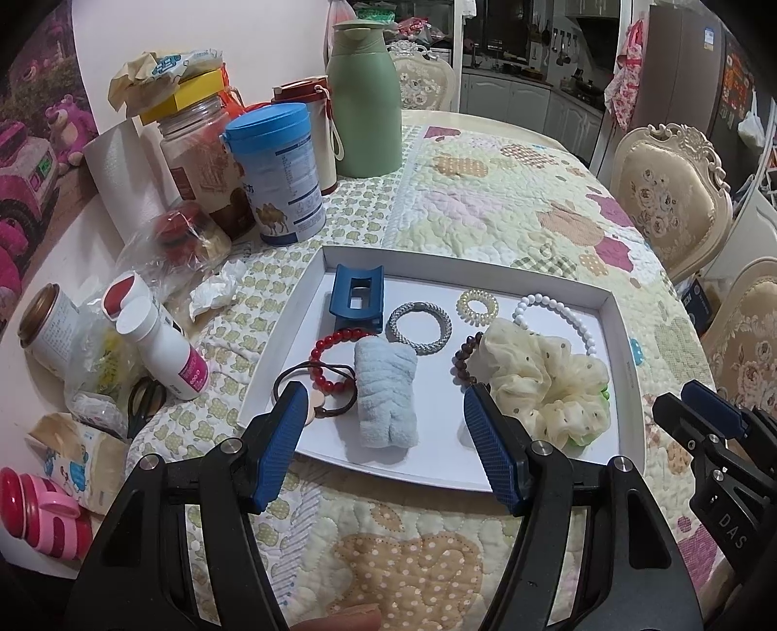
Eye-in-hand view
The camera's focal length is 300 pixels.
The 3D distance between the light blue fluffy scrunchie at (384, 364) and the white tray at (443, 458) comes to 8.9 cm.
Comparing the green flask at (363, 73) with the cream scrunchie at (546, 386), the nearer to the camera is the cream scrunchie.
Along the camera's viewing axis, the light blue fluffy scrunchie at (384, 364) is 21.3 cm out.
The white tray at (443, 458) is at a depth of 21.1 cm.
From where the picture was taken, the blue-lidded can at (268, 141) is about 26.4 cm away.
